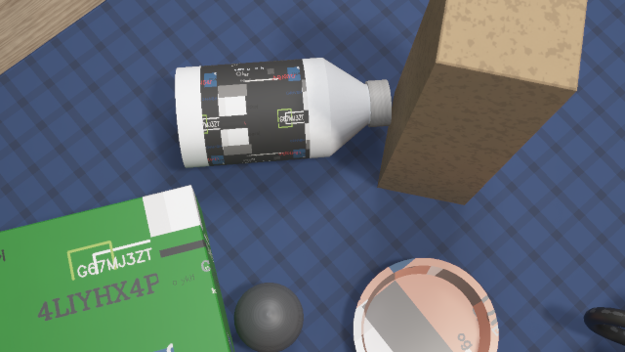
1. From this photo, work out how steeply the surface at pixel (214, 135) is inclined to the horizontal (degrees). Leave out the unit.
42
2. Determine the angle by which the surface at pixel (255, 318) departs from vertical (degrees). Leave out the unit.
68
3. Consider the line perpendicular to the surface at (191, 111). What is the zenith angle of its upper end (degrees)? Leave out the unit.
14
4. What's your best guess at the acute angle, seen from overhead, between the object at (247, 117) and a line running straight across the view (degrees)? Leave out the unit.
5
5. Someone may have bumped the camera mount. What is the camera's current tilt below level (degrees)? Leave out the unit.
74
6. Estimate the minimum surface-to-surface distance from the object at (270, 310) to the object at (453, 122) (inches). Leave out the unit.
3.6
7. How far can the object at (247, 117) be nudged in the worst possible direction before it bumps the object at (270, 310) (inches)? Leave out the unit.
3.0
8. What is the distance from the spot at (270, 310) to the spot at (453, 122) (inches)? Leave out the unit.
6.3
